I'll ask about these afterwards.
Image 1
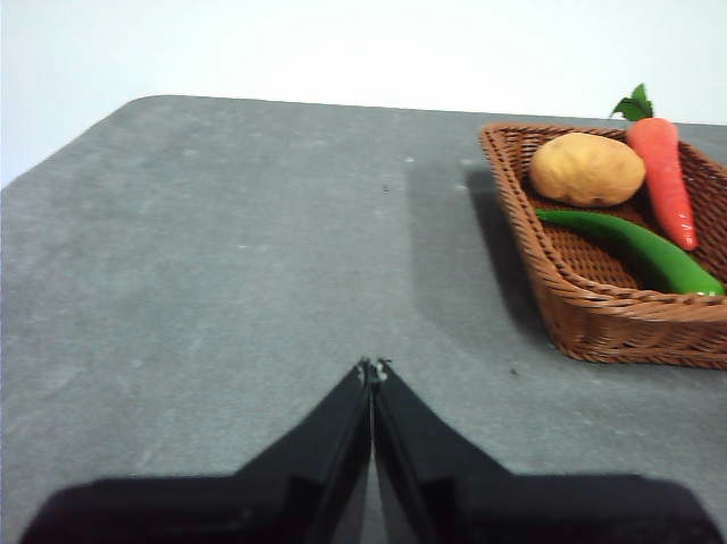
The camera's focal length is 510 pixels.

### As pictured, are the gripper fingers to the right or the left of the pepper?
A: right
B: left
B

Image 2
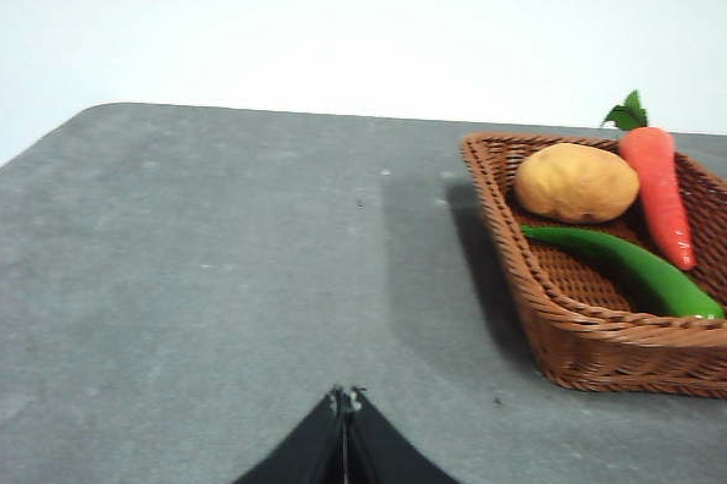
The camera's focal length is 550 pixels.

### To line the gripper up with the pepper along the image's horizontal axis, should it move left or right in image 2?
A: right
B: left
A

